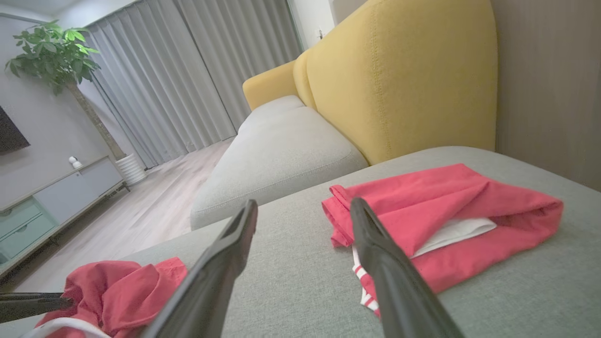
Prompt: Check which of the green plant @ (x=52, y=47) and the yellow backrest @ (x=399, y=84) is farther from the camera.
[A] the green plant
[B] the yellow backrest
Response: [A]

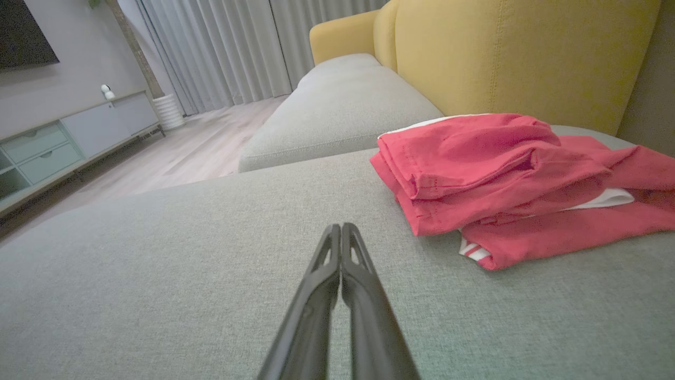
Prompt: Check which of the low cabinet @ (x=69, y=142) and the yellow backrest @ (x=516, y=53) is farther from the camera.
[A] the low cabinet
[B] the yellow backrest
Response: [A]

